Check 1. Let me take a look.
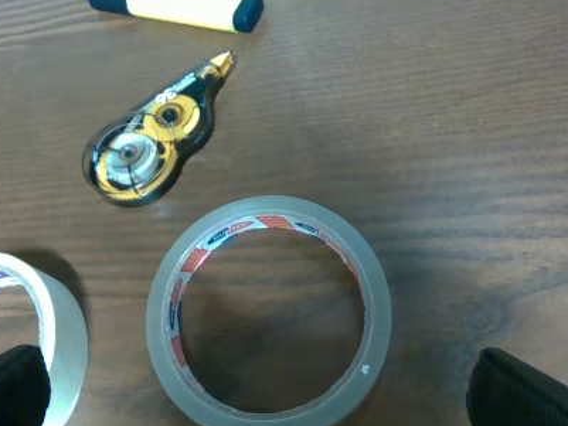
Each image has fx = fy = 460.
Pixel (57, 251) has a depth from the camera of 8.5 inches.
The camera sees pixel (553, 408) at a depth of 2.8 inches.
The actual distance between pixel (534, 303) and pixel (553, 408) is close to 4.4 inches.
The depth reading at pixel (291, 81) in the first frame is 9.3 inches.
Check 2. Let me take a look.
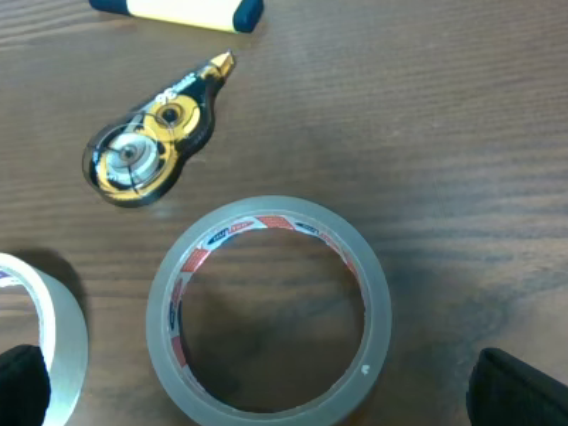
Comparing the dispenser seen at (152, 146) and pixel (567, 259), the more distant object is the dispenser seen at (152, 146).
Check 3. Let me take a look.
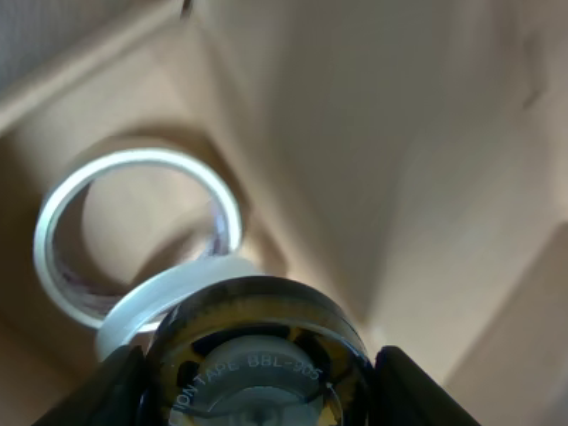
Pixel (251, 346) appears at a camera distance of 3.2 inches.
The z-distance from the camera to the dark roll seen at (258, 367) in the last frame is 3.1 inches.
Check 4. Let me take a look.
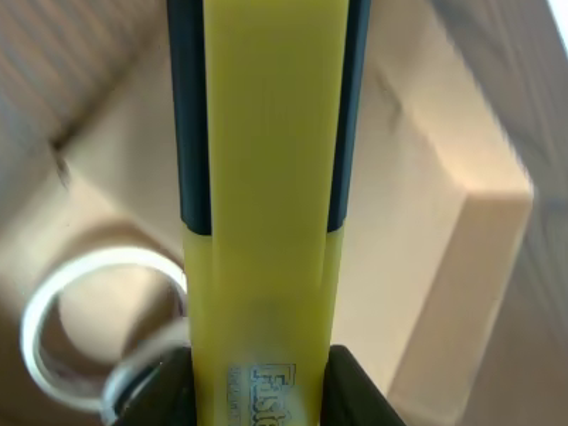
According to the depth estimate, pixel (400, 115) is 13.0 inches from the camera.
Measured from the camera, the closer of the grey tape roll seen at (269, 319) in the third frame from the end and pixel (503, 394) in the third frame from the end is pixel (503, 394) in the third frame from the end.
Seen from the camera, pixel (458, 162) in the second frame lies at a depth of 7.9 inches.
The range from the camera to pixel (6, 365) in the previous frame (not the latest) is 7.6 inches.
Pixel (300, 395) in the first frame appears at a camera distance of 6.7 inches.
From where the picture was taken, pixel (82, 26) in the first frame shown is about 11.3 inches away.
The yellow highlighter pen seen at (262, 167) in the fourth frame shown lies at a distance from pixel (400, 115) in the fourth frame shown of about 11.3 inches.
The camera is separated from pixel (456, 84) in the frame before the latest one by 10.6 inches.
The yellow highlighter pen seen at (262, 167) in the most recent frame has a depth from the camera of 2.5 inches.
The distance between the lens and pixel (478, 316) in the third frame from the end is 6.8 inches.
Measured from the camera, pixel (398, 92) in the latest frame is 12.8 inches away.
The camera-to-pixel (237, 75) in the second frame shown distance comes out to 9.7 inches.
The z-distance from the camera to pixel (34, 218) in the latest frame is 8.9 inches.
